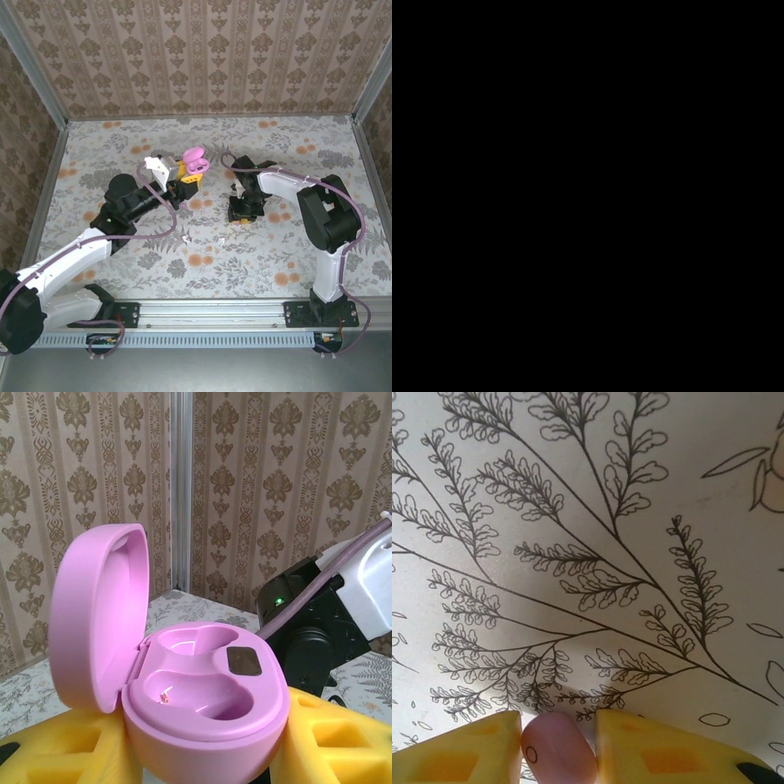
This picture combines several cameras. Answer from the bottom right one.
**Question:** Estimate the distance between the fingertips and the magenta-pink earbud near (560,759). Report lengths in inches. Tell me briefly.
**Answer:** It measures 0.4 inches.

